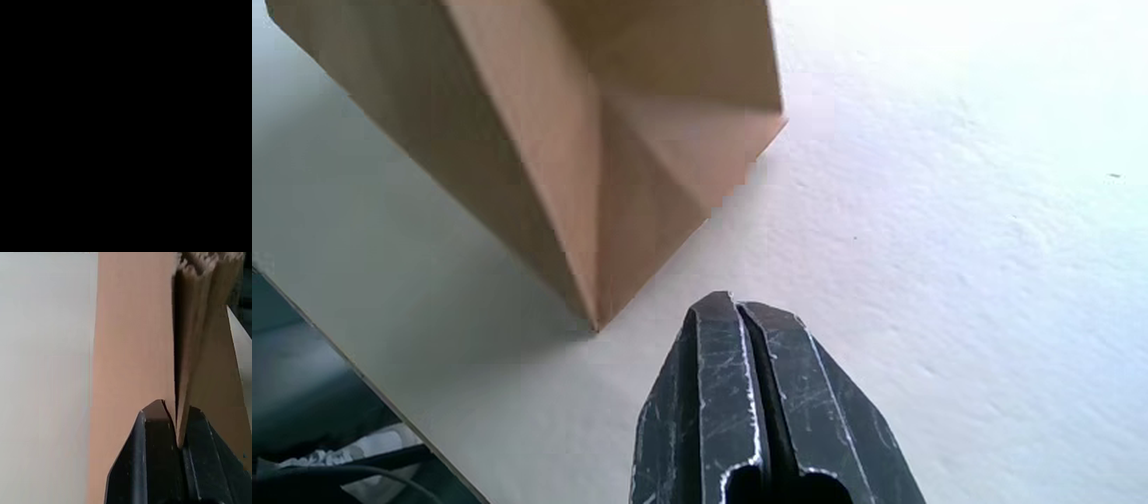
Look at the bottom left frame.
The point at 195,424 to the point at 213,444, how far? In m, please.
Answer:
Approximately 0.007 m.
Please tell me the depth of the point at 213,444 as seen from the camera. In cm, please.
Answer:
Approximately 6.8 cm.
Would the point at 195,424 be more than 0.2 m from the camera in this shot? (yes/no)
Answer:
No.
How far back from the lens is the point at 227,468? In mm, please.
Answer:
Approximately 63 mm.
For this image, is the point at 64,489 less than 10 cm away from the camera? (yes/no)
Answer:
No.
